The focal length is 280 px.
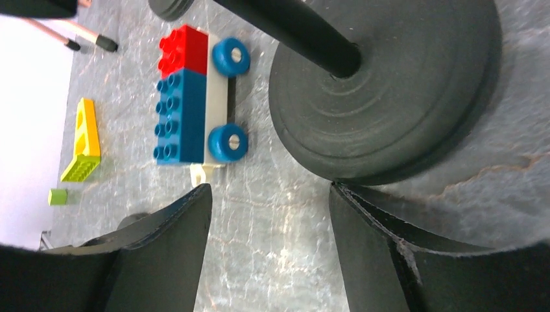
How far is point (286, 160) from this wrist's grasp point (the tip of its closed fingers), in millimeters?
34

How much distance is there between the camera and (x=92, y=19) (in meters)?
0.55

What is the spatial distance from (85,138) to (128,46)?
186 mm

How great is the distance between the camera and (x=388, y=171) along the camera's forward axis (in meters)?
0.12

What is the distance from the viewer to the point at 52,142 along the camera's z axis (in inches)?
26.43

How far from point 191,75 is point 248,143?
0.06 metres

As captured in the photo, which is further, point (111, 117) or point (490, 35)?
point (111, 117)

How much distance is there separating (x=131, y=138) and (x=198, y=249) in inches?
11.16

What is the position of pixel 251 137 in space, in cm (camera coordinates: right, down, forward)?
(-1.6, -1.4, 20.2)

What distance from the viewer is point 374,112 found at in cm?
12.6

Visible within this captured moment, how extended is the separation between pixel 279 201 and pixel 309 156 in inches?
1.71

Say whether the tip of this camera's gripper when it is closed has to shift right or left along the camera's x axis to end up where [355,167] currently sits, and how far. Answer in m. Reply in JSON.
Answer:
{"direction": "right", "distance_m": 0.040}

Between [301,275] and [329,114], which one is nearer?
[329,114]

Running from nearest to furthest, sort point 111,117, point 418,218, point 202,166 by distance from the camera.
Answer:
point 418,218
point 202,166
point 111,117

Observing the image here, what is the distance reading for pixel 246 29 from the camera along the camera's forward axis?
21.9 centimetres

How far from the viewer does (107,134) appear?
417 millimetres

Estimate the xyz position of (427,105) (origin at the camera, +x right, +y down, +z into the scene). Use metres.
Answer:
(0.061, -0.020, 0.111)

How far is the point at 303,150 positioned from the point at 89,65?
0.56m

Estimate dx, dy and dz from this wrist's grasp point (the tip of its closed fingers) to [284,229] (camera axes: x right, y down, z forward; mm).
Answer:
(8, 29, 26)

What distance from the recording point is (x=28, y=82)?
0.63 metres

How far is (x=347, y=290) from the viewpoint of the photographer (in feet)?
0.38

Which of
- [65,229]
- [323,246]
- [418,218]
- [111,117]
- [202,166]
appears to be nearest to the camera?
[418,218]

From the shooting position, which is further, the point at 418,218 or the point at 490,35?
the point at 418,218

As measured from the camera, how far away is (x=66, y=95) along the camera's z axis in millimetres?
686

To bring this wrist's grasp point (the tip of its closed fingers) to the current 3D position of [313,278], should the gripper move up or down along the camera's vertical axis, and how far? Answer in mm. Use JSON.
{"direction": "down", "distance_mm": 52}

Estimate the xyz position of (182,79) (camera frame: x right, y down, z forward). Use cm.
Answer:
(-6.0, -5.1, 18.5)

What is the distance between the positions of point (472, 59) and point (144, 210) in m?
0.31
